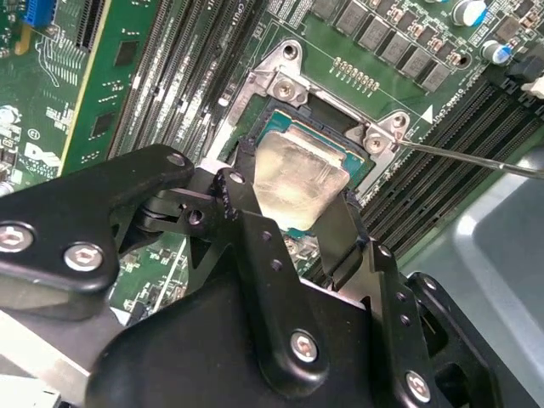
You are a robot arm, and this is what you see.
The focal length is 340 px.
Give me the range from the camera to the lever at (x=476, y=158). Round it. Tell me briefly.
Seen from the camera, the lever at (x=476, y=158) lies at a depth of 0.11 m.
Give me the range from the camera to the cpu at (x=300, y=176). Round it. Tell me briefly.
Seen from the camera, the cpu at (x=300, y=176) lies at a depth of 0.15 m.
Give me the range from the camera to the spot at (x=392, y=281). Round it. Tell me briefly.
Seen from the camera, the spot at (x=392, y=281) lies at a depth of 0.10 m.
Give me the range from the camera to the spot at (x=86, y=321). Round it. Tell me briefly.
Seen from the camera, the spot at (x=86, y=321) lies at a depth of 0.06 m.
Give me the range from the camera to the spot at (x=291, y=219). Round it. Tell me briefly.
Seen from the camera, the spot at (x=291, y=219) lies at a depth of 0.16 m.
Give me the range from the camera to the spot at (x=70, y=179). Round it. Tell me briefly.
Seen from the camera, the spot at (x=70, y=179) lies at a depth of 0.08 m.
